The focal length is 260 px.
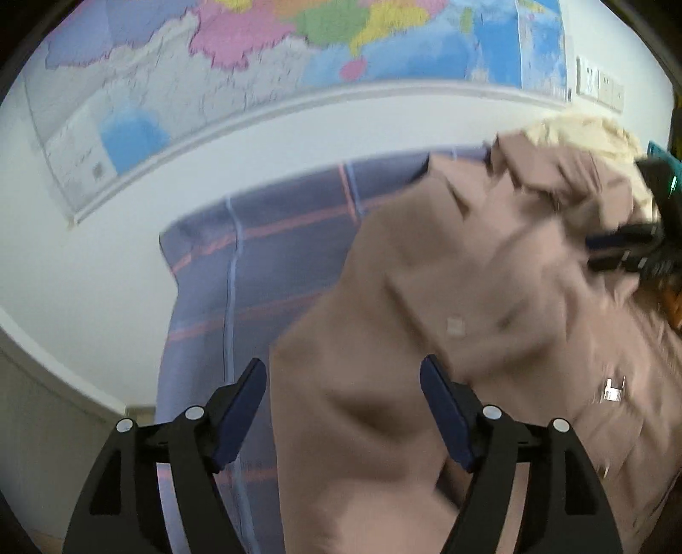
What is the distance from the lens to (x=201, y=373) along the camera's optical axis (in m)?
0.208

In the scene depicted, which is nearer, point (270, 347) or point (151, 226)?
point (270, 347)

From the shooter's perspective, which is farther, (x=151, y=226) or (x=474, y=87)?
(x=151, y=226)

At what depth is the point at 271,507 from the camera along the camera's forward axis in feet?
0.434

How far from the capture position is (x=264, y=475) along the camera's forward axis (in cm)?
14.8

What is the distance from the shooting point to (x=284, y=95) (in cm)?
24.4

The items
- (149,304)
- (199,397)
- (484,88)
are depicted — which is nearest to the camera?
(199,397)

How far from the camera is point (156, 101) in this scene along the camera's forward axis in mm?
193

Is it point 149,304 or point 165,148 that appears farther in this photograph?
point 149,304

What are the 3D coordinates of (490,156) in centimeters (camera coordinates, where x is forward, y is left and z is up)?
(32.2, -22.9, 21.1)

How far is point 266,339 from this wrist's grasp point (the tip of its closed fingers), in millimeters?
114

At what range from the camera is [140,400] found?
0.769m

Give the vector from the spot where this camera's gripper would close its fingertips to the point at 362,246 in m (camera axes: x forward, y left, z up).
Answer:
(0.109, -0.020, 0.078)

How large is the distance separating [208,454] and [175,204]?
0.374 meters

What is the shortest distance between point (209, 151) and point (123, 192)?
154 mm

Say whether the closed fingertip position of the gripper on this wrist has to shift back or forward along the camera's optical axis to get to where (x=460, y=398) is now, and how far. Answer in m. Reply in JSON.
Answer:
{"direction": "back", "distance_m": 0.051}

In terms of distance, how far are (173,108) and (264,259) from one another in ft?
0.759

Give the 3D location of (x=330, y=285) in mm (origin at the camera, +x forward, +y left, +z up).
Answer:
(251, 10, 8)

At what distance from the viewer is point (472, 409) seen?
0.074 m

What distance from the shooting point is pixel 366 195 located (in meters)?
0.337

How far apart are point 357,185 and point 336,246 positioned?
0.347 ft

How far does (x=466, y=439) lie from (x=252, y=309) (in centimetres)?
22.3

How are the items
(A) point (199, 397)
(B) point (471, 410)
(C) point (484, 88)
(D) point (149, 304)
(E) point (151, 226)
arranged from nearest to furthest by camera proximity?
(B) point (471, 410), (A) point (199, 397), (C) point (484, 88), (E) point (151, 226), (D) point (149, 304)

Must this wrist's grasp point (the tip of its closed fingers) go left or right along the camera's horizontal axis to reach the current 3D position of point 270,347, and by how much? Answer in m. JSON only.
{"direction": "left", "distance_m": 0.059}

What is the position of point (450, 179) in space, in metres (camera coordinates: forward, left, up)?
(0.260, -0.122, 0.127)

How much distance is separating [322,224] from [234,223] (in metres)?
0.126

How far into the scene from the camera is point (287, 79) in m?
0.228
